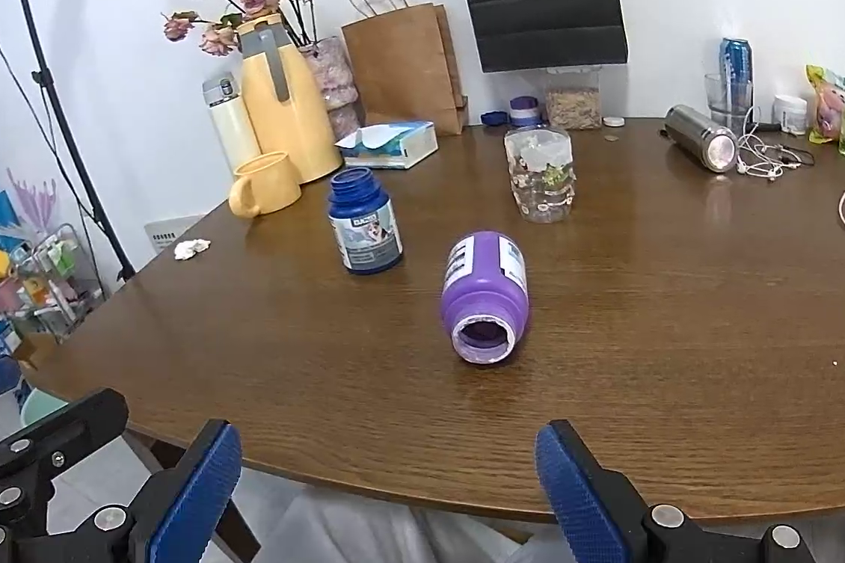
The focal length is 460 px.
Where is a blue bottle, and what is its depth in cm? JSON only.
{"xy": [364, 222], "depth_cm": 42.0}
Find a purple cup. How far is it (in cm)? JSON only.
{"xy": [486, 297], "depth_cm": 28.7}
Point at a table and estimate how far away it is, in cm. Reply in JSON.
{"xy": [695, 360], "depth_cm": 26.2}
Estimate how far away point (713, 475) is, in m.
0.19
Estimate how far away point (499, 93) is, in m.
0.80
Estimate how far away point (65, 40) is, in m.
1.04
